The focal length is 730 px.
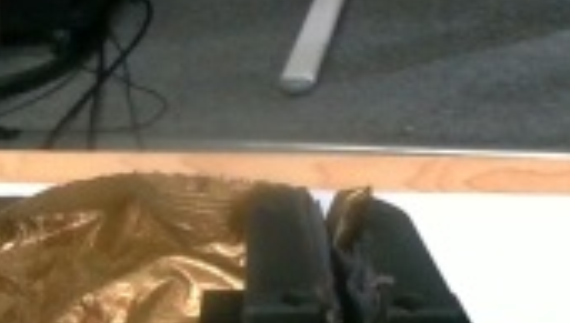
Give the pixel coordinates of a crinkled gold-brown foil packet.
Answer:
(78, 308)

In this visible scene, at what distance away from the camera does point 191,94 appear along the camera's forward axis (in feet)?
5.099

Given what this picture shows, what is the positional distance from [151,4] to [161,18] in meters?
0.077

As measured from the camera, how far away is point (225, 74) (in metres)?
1.589

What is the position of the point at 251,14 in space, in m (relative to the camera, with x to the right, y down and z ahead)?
(-0.081, -0.345, 1.754)

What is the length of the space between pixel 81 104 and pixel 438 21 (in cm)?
79.6

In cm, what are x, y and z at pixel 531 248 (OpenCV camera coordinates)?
(10.4, 3.7, 31.0)

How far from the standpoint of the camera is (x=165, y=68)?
5.412ft

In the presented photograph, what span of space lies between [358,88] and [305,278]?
140.7 centimetres

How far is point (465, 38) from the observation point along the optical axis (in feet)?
5.056

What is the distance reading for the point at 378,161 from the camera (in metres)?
0.390

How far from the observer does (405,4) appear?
1.671 m

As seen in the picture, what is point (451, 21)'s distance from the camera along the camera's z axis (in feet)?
5.234

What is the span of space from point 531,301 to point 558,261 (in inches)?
0.95

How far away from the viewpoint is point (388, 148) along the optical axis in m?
1.334
